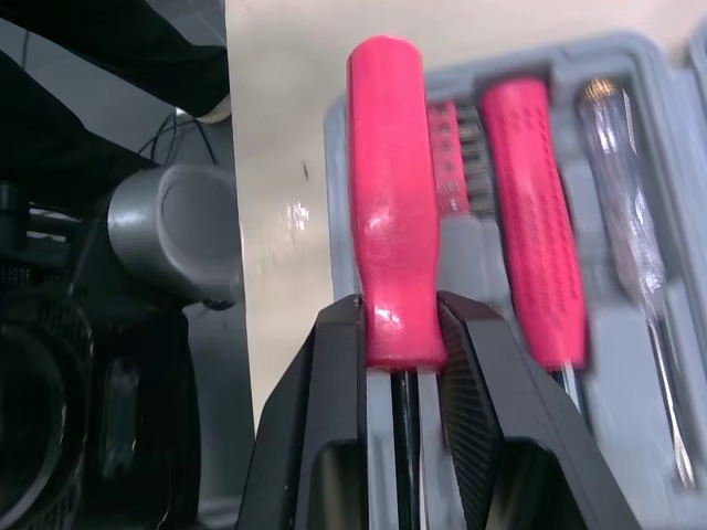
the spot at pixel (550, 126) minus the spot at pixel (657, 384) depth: 2.9 centimetres
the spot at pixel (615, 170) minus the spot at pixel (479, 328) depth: 7.6 centimetres
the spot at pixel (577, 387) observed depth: 14.0 centimetres
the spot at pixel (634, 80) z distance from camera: 15.2 centimetres
